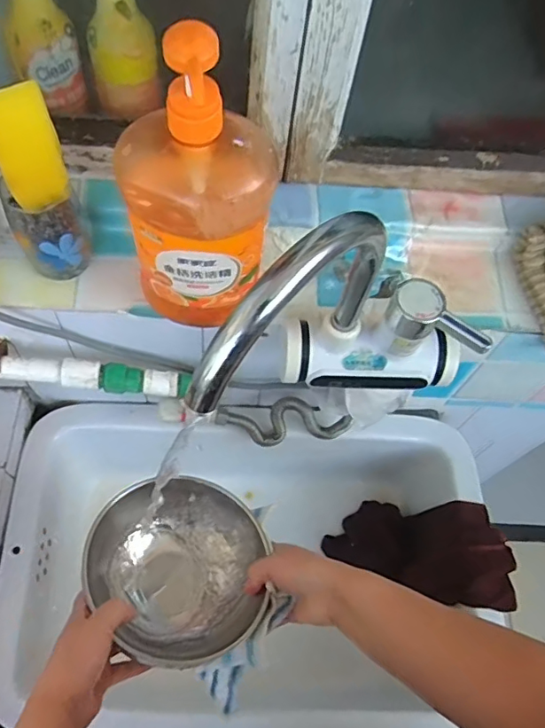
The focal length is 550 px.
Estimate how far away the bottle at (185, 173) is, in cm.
43.1
